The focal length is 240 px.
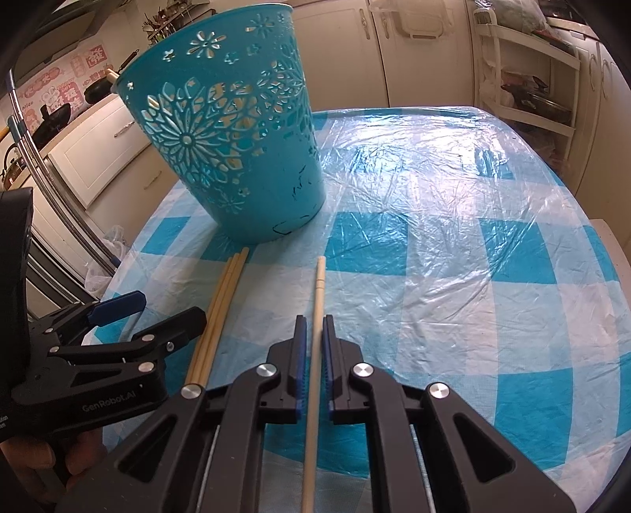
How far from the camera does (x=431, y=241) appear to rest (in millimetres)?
147

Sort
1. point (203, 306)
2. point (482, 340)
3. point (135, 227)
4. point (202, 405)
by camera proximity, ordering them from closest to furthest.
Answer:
1. point (202, 405)
2. point (482, 340)
3. point (203, 306)
4. point (135, 227)

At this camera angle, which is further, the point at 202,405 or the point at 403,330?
the point at 403,330

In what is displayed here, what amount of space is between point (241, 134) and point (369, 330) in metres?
0.126

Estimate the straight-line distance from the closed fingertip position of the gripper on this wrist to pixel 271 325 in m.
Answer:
0.029

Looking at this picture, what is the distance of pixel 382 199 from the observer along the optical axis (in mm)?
183

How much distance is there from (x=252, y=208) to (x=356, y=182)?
0.098 metres

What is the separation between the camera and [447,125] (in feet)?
0.778

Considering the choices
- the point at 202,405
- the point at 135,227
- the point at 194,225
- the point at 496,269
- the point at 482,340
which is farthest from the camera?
the point at 135,227

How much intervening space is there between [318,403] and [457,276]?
0.105 meters

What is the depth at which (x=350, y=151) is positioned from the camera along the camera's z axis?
240mm

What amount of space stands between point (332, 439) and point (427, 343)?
6.6 centimetres

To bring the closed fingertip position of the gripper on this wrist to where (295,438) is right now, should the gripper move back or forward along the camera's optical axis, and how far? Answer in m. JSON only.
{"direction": "back", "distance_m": 0.034}

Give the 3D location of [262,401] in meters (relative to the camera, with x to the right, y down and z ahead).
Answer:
(-0.017, 0.044, 0.068)

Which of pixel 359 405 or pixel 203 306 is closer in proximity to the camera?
pixel 359 405

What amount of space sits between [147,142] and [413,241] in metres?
1.309

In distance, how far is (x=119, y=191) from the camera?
0.815 meters

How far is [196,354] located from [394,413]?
0.407 ft

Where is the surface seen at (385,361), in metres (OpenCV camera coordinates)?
(0.034, 0.048, 0.110)

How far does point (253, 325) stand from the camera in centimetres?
14.2

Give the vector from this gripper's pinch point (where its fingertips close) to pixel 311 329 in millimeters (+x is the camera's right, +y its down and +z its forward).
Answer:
(-3, 0, 3)

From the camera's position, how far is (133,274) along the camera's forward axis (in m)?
0.210

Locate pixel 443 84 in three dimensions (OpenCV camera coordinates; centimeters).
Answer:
(49.6, -69.6, 65.0)

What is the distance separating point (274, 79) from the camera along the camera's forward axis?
0.102 metres

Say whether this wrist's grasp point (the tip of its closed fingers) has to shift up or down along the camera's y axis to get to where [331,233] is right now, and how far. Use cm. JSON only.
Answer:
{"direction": "up", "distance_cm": 5.8}

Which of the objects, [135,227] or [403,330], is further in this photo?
[135,227]

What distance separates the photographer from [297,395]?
7.2 centimetres
